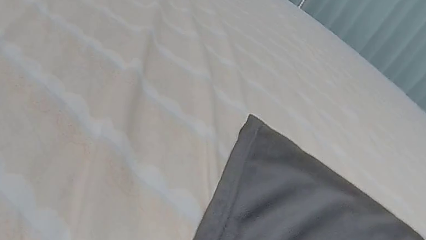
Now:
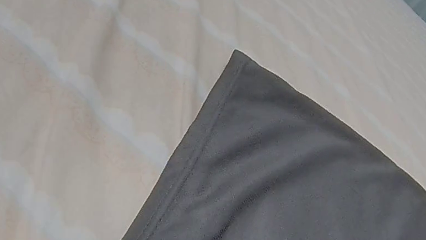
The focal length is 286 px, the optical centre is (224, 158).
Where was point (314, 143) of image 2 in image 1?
[324, 198]
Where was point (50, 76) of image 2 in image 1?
[83, 129]
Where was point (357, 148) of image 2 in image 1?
[361, 202]
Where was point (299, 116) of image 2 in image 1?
[309, 174]
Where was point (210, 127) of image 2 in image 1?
[235, 185]
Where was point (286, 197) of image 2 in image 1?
out of view
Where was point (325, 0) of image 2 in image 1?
[312, 72]
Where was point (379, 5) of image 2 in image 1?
[357, 74]
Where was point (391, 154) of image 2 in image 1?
[388, 207]
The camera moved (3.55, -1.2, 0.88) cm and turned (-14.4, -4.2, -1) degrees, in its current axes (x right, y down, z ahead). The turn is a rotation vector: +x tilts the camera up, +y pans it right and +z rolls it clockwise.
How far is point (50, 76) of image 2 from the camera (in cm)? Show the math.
In image 1: (83, 129)
Lens distortion: too large to triangulate
Estimated depth ~ 17.3 cm
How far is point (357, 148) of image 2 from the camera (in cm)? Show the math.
In image 1: (361, 202)
Lens distortion: too large to triangulate
Estimated depth ~ 28.2 cm
